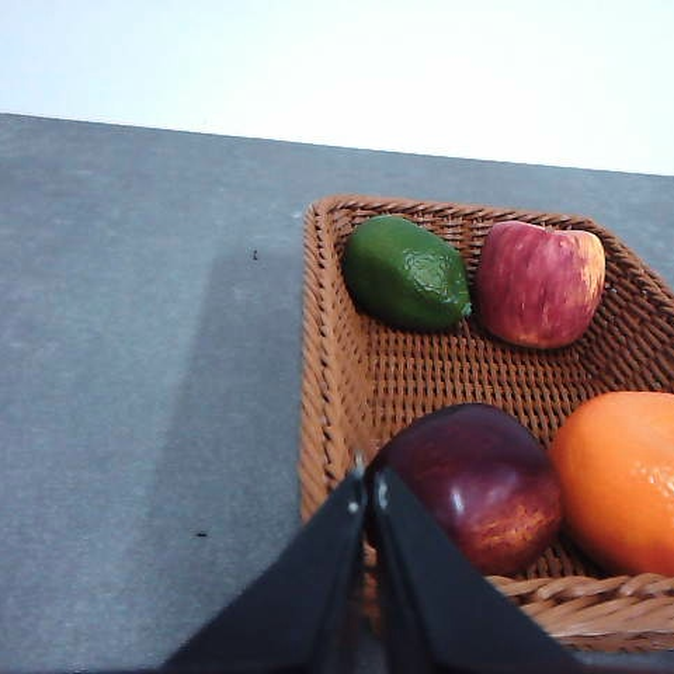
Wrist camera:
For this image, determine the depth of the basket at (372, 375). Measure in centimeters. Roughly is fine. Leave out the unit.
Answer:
34
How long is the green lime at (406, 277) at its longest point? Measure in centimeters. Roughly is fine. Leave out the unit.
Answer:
8
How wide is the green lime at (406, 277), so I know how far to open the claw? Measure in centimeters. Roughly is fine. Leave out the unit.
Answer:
6
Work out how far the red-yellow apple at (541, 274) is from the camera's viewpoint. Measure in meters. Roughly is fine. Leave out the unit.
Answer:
0.33
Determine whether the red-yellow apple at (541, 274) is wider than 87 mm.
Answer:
No.
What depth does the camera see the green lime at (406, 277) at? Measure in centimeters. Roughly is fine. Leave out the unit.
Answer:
35
